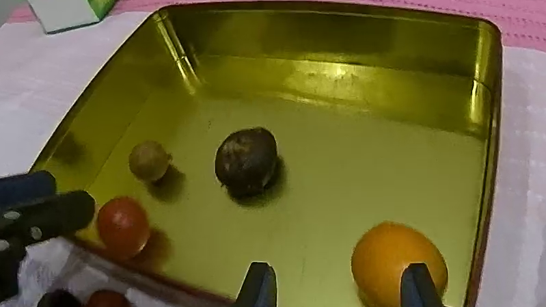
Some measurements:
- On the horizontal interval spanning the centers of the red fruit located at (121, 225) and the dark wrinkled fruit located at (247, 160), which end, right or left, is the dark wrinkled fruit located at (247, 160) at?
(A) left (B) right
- B
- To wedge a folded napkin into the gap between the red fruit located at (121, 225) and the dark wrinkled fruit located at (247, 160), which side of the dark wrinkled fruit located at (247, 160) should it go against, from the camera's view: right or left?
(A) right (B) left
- B
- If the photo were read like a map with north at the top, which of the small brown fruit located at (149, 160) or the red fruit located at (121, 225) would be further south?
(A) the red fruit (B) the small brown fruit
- A
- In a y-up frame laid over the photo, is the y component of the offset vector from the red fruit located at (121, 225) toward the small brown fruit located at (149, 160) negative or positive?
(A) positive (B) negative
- A
